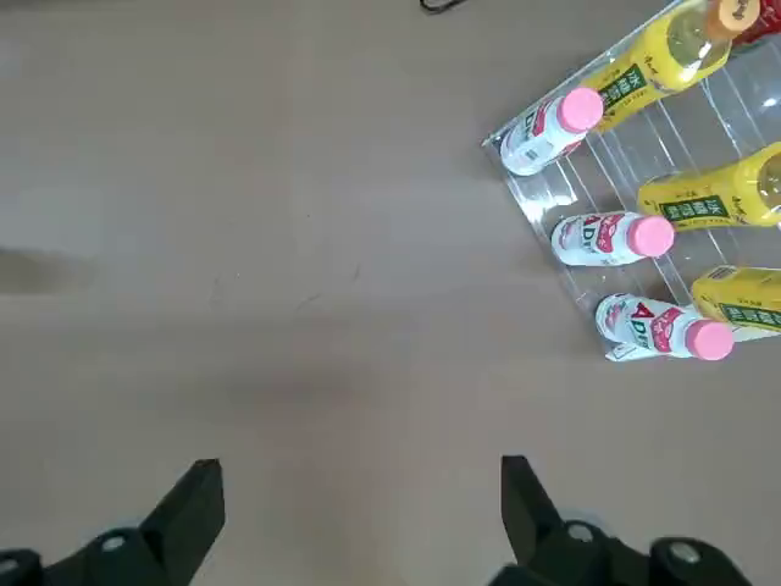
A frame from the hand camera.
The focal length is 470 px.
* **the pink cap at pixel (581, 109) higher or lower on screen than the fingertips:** higher
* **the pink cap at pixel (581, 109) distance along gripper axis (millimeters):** 313
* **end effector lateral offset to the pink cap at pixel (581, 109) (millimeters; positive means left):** -186
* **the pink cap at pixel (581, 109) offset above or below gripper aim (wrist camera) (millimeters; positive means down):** -195
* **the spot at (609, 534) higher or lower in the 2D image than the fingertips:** lower
